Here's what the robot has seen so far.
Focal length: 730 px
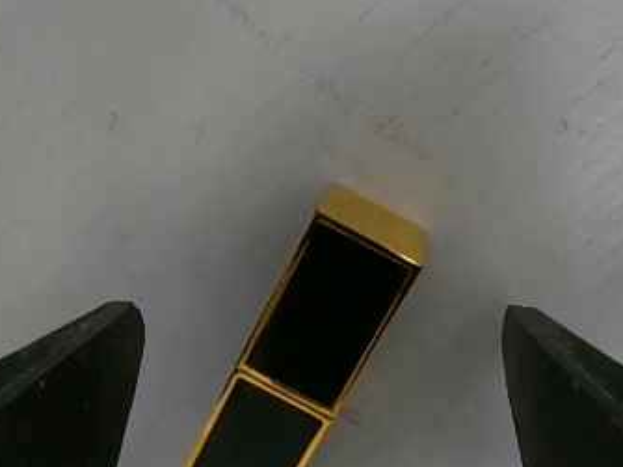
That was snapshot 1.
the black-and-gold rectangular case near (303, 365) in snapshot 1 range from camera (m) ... 0.143
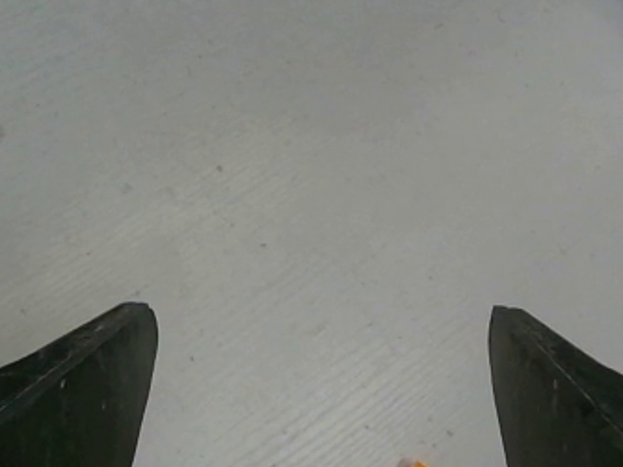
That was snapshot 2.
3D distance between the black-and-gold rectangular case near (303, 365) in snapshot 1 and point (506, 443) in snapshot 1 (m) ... 0.055
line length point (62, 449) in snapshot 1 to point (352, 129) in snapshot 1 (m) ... 0.081
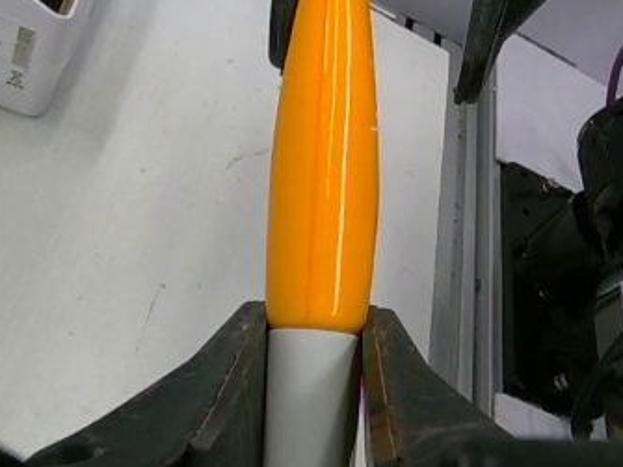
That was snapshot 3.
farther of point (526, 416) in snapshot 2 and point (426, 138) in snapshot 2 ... point (426, 138) in snapshot 2
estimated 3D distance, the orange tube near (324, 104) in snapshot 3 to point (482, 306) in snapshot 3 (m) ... 0.353
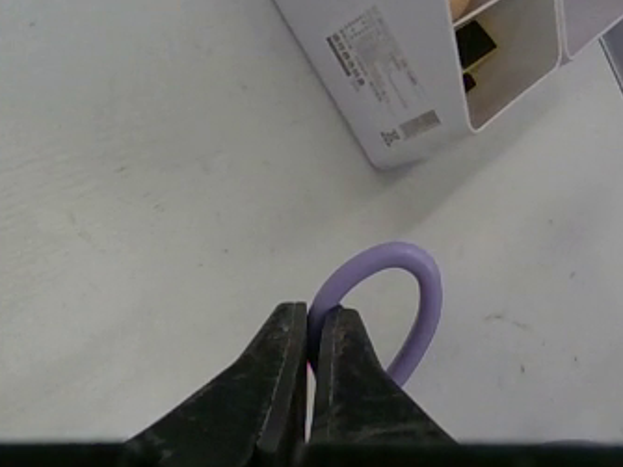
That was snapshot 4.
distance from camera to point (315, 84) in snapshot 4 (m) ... 0.380
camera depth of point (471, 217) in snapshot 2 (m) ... 0.360
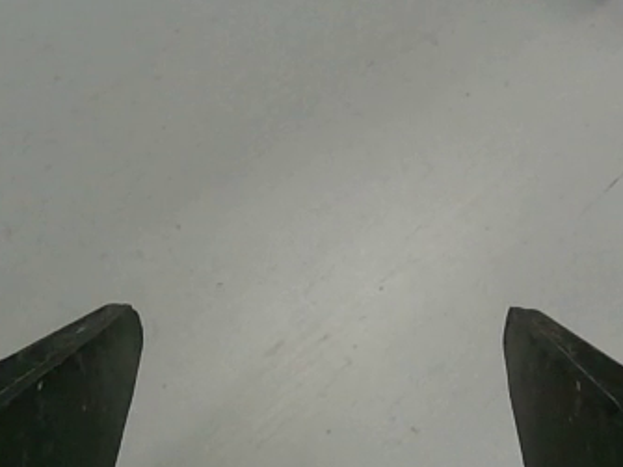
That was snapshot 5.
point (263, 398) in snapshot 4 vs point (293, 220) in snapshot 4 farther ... point (293, 220) in snapshot 4
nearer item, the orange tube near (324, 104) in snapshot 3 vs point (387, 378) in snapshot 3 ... point (387, 378) in snapshot 3
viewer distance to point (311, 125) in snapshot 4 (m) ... 0.373
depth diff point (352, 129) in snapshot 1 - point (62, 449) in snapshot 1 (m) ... 0.039
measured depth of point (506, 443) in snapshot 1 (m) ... 0.164
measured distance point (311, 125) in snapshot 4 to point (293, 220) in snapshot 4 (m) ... 0.053
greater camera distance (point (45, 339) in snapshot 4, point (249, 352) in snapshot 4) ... point (45, 339) in snapshot 4
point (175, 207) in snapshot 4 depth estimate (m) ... 0.321
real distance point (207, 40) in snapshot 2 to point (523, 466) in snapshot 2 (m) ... 0.261
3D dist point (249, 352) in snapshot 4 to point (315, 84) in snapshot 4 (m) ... 0.282
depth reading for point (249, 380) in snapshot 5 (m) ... 0.359
